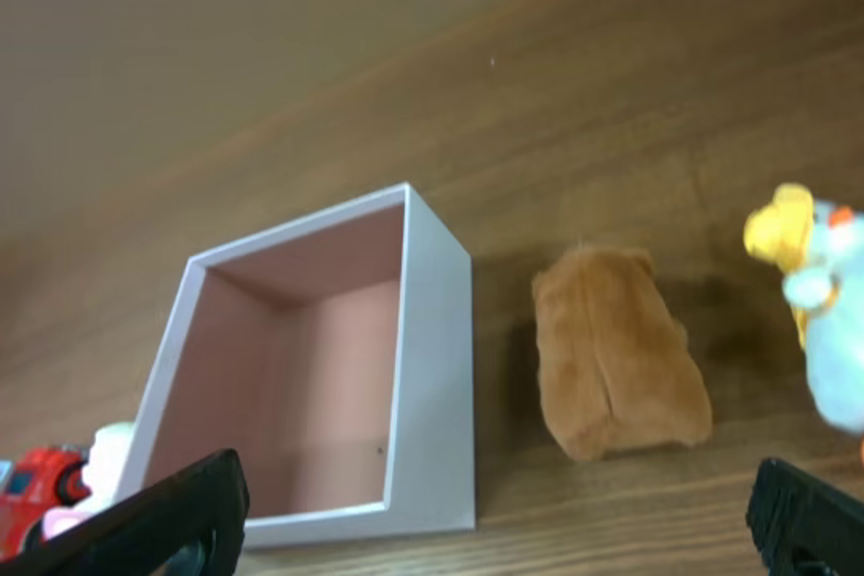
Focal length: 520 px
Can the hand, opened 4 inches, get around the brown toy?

yes

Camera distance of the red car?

~15.9 inches

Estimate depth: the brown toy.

~9.1 inches

